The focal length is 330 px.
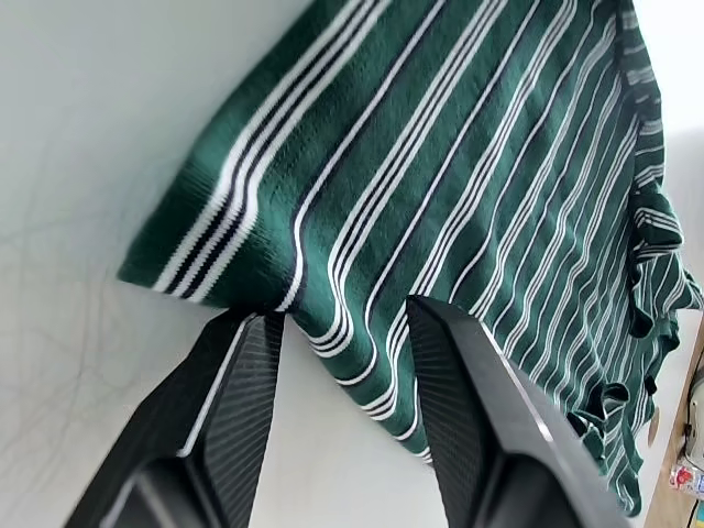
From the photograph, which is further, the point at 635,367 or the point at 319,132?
the point at 635,367

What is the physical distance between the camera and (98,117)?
7.0cm

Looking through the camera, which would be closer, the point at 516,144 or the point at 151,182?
the point at 151,182

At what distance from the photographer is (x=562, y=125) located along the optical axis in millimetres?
178

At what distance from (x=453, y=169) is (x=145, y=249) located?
10.9cm

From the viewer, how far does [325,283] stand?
95 millimetres

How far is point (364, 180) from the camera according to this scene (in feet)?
0.341

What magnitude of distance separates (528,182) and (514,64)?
0.053 meters

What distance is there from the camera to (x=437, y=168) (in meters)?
0.125

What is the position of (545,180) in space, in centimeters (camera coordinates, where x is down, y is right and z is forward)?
(-5.5, 10.3, 17.8)

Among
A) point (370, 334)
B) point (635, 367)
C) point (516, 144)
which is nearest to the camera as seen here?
point (370, 334)

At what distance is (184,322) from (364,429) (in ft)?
0.269

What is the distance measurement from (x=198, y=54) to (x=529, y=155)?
15.2 centimetres

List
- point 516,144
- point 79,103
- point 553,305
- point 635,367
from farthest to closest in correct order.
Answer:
1. point 635,367
2. point 553,305
3. point 516,144
4. point 79,103

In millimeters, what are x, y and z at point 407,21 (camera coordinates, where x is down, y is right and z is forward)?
(-81, 17, 102)

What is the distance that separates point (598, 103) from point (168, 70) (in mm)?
234

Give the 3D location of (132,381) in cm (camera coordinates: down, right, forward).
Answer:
(2.3, -5.1, 7.9)

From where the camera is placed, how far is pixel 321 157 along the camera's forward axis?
0.092 meters

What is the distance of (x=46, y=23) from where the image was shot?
0.209 ft

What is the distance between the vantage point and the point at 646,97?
223mm

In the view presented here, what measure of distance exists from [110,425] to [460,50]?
0.157 m

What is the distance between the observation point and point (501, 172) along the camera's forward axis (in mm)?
151

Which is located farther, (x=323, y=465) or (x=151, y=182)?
(x=323, y=465)
